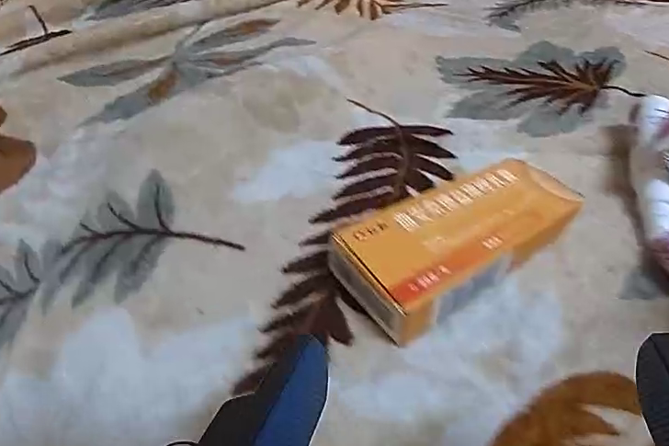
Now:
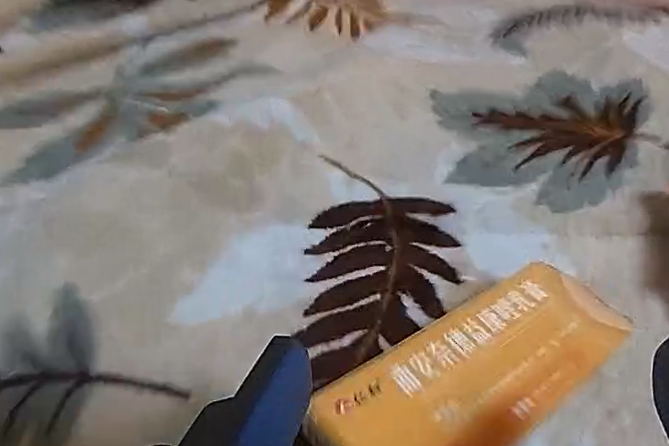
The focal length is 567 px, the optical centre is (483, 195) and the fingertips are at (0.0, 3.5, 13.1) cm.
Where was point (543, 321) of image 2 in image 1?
[511, 193]
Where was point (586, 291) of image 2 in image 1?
[547, 176]
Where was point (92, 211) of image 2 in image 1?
[171, 123]
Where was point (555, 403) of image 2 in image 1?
[521, 250]
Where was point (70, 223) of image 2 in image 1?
[153, 133]
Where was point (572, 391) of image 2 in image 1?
[536, 245]
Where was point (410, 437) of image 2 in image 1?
[406, 255]
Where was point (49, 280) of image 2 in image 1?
[135, 171]
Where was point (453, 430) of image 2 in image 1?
[438, 253]
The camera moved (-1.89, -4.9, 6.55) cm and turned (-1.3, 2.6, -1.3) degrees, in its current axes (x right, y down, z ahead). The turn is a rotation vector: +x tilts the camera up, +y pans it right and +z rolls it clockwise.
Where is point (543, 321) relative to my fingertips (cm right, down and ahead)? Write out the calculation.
In image 1: (511, 193)
Lens distortion: small
With the camera's turn undone = (511, 193) rotated by (1.3, -2.6, 1.3) degrees = (485, 180)
Disparity in y = 180 − 321 = -141 px
Pixels from centre = 180 − 195 = -15 px
Depth = (focal length × move down − pixels from centre × move ahead) / disparity = (567 × (-4.9) − (-15) × 6.55) / (-141) = (-2778.3 − (-98.25)) / (-141) = -2680.05 / (-141) = 19.0 cm
Right of the camera = (x − centre x) × depth / focal length = (543 − 483) × 19.0 / 567 = 2.0 cm
Down from the camera = (y − centre y) × depth / focal length = (321 − 195) × 19.0 / 567 = 4.2 cm
Offset = (right, down, depth) − fingertips = (2.0, 4.2, 19.0) − (0.0, 3.5, 13.1) = (2.0, 0.7, 5.9) cm
Between the fingers? no
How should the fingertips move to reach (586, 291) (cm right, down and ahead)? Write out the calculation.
In image 1: (547, 176)
Lens distortion: small
With the camera's turn undone = (547, 176) rotated by (1.3, -2.6, 1.3) degrees = (522, 164)
Disparity in y = 164 − 291 = -127 px
Pixels from centre = 164 − 195 = -31 px
Depth = (focal length × move down − pixels from centre × move ahead) / disparity = (567 × (-4.9) − (-31) × 6.55) / (-127) = (-2778.3 − (-203.05)) / (-127) = -2575.25 / (-127) = 20.3 cm
Right of the camera = (x − centre x) × depth / focal length = (586 − 483) × 20.3 / 567 = 3.7 cm
Down from the camera = (y − centre y) × depth / focal length = (291 − 195) × 20.3 / 567 = 3.4 cm
Offset = (right, down, depth) − fingertips = (3.7, 3.4, 20.3) − (0.0, 3.5, 13.1) = (3.7, -0.1, 7.2) cm
Between the fingers? no
